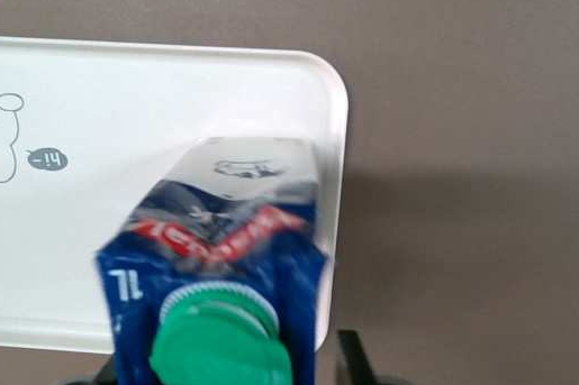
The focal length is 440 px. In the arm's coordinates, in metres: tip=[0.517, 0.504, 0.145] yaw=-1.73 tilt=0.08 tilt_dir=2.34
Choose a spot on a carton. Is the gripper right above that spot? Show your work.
Carton: at (218, 257)
Going straight down, the gripper lands at: (268, 239)
Offset right in the picture ≈ 0.000 m
Offset up in the picture ≈ 0.056 m (as if seen from straight overhead; perspective puts the point's pixel below the landing spot)
Picture right, in the arm's axes = (cos(yaw), sin(yaw)) = (cos(-1.73), sin(-1.73)) = (-0.159, -0.987)
Picture up, in the arm's axes = (-sin(yaw), cos(yaw)) = (0.987, -0.159)
Move = offset right × picture right + offset up × picture up = 0.000 × (-0.159, -0.987) + 0.056 × (0.987, -0.159) = (0.055, -0.009) m
New position = tip + move = (0.517, 0.504) + (0.055, -0.009) = (0.572, 0.495) m
Length of the move = √(0.055² + (-0.009)²) = 0.056 m
Lined up (within 0.02 m)? 0.056 ≥ 0.02, so no
